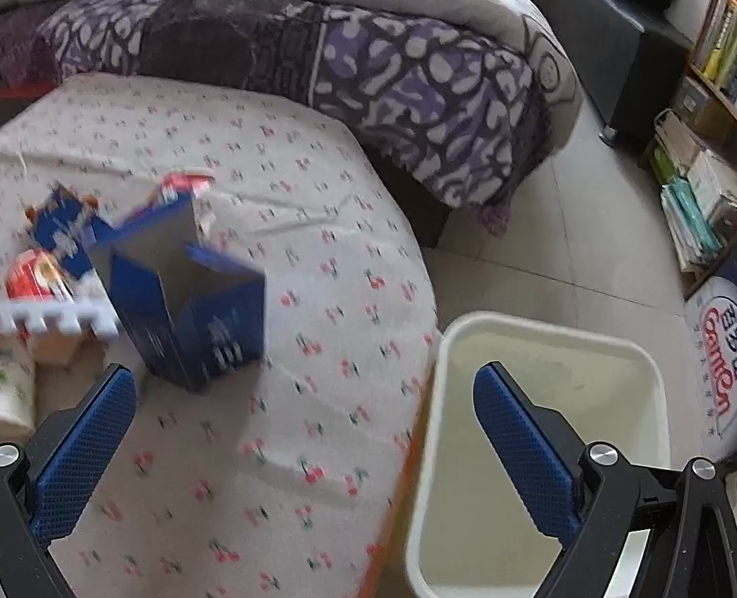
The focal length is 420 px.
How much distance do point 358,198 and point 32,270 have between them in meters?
0.287

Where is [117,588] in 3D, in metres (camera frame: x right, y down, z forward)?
(-0.140, 0.183, 0.172)

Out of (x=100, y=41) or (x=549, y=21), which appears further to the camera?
(x=549, y=21)

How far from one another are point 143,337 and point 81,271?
135mm

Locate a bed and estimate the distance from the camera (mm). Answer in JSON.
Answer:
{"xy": [239, 36], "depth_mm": 431}

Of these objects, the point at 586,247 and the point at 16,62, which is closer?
the point at 16,62

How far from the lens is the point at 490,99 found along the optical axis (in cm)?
43.3

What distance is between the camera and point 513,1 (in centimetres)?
44.9

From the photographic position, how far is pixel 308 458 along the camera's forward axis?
24.2 cm

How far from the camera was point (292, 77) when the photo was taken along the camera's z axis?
1.495 feet

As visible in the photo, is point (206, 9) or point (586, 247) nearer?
point (206, 9)

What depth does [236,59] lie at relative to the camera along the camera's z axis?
17.54 inches

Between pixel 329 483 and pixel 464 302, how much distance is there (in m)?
0.464

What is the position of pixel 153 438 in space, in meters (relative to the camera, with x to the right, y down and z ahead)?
(-0.133, 0.094, 0.231)

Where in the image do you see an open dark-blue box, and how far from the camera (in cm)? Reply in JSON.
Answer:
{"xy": [199, 304], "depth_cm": 18.1}

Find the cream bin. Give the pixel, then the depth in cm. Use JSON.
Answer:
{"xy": [487, 509], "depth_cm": 41.8}

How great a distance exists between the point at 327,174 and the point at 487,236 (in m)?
0.441

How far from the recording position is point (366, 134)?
497mm

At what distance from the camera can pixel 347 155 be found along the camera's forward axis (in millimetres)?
413

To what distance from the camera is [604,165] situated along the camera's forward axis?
0.961 metres
